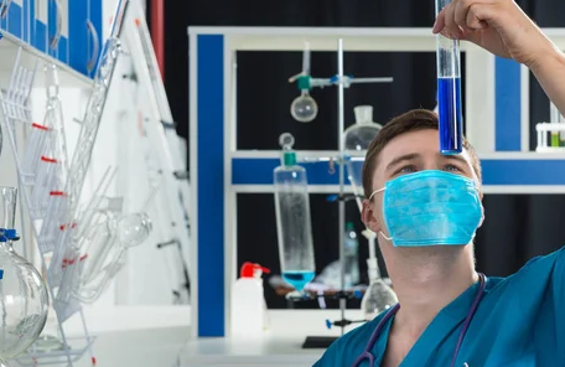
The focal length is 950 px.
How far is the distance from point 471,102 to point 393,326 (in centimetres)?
142

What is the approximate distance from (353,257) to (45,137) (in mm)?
2462

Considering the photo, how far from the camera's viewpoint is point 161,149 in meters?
4.38

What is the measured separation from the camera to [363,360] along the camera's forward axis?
1579mm

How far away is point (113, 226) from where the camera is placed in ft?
8.17

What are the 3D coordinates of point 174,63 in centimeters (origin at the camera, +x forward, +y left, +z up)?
(513, 58, 64)

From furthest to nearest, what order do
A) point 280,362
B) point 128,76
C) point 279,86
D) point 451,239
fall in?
1. point 279,86
2. point 128,76
3. point 280,362
4. point 451,239

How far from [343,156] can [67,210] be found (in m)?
0.78

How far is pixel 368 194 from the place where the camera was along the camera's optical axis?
1697 millimetres

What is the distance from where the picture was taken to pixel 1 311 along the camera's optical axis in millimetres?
1517

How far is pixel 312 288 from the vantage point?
2.65m

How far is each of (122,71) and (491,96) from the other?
194cm

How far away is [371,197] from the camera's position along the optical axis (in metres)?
1.67

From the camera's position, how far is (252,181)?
107 inches

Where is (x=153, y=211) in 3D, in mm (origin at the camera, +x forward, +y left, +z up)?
(4519, 610, -131)

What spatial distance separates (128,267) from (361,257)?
1.37m

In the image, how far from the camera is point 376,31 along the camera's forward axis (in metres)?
2.70

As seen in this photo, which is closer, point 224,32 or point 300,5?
point 224,32

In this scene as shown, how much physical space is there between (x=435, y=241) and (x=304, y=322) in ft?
4.96

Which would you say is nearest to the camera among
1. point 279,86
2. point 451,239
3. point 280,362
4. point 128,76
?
point 451,239

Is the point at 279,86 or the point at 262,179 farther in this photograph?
the point at 279,86

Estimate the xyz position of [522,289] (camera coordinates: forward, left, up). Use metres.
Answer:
(1.42, -0.36, -0.16)
